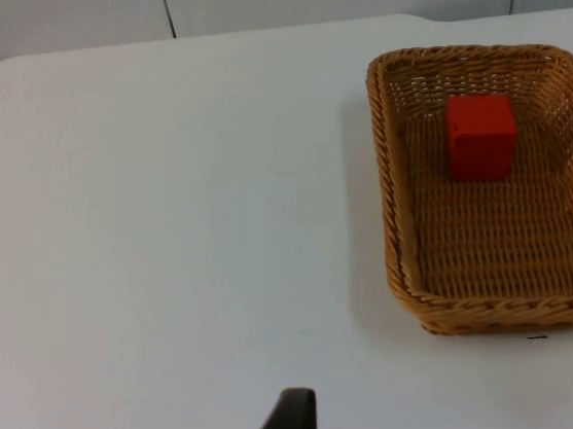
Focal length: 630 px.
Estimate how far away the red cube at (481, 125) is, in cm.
52.4
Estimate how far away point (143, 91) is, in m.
0.671
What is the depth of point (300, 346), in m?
0.462
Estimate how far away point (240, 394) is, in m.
0.440
